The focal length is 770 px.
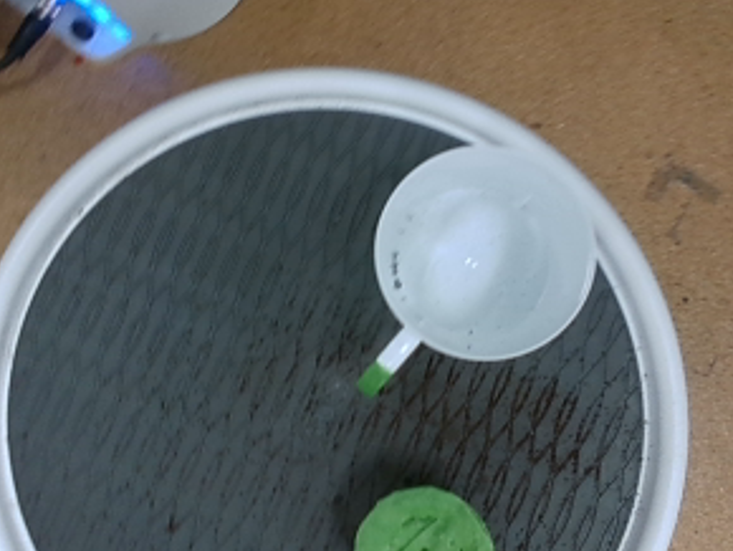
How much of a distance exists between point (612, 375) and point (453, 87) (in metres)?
0.26

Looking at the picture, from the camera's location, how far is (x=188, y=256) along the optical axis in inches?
13.38

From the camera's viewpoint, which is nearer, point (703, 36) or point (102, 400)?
point (102, 400)

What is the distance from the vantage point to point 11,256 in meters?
0.33

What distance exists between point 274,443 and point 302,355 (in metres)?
0.04

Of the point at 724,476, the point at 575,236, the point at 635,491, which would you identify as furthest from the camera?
the point at 724,476

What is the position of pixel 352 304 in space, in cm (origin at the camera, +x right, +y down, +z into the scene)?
(-0.6, 1.3, 33.7)

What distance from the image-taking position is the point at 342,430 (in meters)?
0.33

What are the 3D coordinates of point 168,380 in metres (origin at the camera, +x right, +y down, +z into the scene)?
(-0.086, 0.045, 0.337)

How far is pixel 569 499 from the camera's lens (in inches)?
12.84

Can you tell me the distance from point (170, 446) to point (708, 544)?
35.3 cm

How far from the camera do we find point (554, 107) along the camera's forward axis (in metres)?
0.52

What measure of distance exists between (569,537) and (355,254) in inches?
5.94

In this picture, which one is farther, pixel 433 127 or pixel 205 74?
pixel 205 74

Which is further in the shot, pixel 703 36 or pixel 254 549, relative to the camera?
pixel 703 36

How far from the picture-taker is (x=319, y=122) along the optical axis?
1.116 feet

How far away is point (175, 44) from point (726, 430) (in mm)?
444

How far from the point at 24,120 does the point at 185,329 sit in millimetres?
276

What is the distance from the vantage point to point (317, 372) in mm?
336

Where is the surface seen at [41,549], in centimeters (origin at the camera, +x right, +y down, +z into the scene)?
(-13.7, 11.6, 33.1)

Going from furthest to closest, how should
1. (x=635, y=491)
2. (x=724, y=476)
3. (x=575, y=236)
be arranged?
1. (x=724, y=476)
2. (x=635, y=491)
3. (x=575, y=236)

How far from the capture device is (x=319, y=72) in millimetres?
334

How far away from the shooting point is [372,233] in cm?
33.9
